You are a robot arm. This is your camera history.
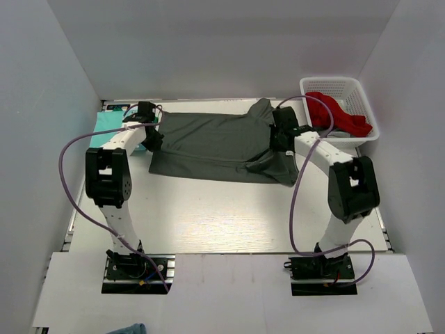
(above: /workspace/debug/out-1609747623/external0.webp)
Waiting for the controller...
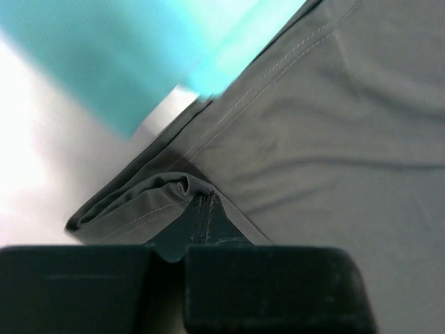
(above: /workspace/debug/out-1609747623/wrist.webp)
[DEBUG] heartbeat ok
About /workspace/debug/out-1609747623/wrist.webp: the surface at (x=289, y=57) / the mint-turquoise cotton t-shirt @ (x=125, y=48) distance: 4 inches
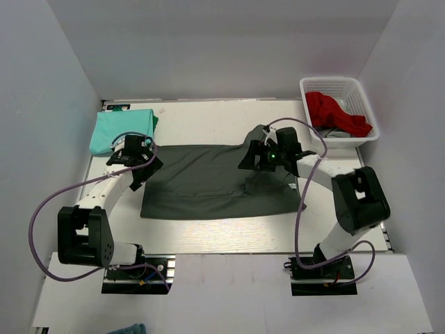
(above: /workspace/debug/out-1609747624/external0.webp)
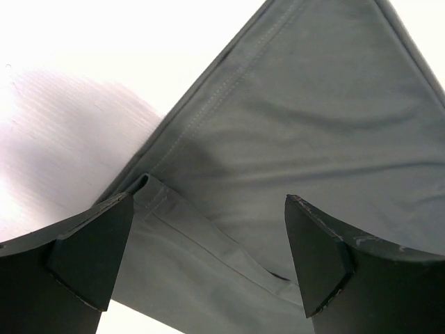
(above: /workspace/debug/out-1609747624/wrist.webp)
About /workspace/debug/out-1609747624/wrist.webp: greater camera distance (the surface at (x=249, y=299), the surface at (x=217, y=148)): the surface at (x=249, y=299)
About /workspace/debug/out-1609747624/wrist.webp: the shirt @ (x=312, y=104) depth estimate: 9 inches
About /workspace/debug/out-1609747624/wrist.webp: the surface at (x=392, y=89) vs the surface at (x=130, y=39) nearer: the surface at (x=130, y=39)
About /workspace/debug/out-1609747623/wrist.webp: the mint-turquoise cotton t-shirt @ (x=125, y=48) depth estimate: 4 inches
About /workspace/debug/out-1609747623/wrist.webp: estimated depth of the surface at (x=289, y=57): 7 inches
